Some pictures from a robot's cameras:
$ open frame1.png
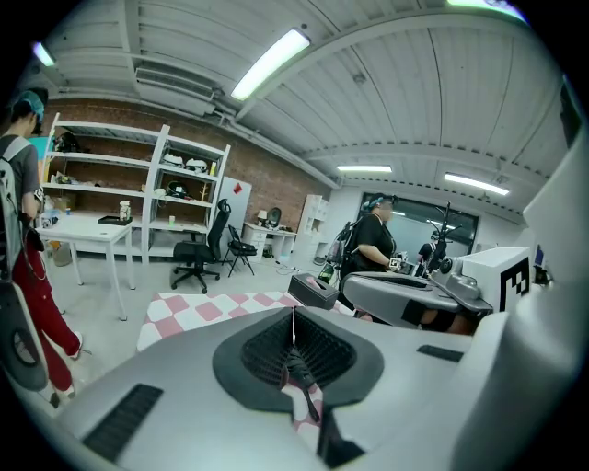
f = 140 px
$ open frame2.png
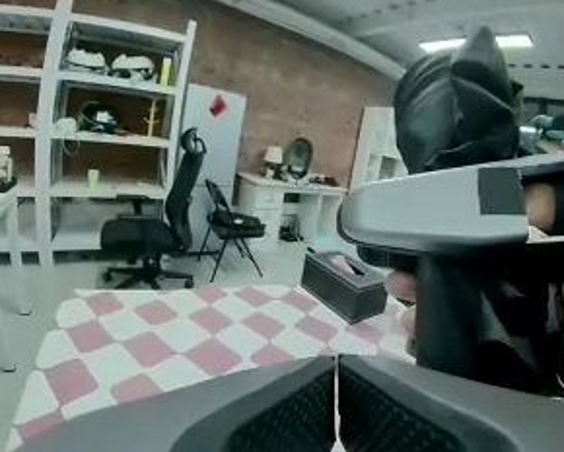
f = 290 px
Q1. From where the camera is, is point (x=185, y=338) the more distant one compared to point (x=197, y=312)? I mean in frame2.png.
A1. No.

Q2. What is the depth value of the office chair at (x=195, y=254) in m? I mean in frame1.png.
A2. Approx. 1.42 m.

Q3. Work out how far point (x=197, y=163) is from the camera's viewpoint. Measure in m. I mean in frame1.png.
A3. Approx. 1.83 m.

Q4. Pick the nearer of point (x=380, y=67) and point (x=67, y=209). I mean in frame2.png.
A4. Point (x=67, y=209).

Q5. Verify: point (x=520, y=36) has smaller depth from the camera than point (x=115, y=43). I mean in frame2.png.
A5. Yes.

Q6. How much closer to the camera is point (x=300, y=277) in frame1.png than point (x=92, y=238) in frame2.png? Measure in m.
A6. 1.81 m.

